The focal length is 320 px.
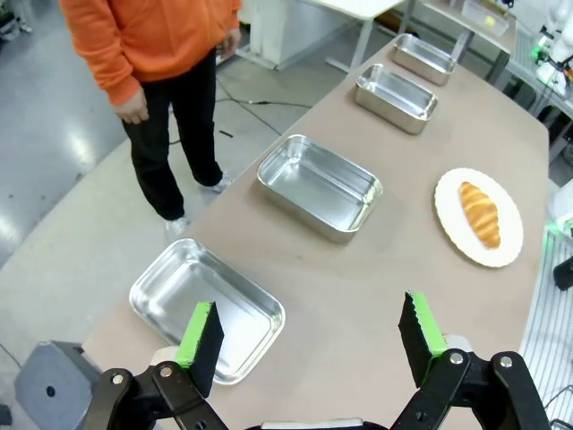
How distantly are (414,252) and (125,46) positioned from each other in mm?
739

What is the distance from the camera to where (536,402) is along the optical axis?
0.200 feet

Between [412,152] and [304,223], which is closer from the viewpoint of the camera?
[304,223]

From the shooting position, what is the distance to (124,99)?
2.224ft

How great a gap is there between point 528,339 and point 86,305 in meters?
1.657

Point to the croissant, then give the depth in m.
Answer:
(480, 213), 0.543 m

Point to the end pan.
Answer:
(238, 324)

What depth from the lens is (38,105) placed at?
1.811 metres

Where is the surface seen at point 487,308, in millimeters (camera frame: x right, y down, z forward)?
(352, 155, 478)

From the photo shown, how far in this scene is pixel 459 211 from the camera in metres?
0.562

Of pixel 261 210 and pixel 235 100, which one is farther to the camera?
pixel 235 100

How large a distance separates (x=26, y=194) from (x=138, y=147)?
115.2 centimetres

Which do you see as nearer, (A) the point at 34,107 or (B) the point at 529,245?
(B) the point at 529,245

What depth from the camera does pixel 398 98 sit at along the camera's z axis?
72.1 centimetres

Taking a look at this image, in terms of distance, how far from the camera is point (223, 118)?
6.062 feet

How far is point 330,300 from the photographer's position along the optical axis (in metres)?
0.464

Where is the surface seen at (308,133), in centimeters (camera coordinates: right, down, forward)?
(4.4, -17.1, 62.4)

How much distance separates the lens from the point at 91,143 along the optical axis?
66.35 inches

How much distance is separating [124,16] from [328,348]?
2.381 feet
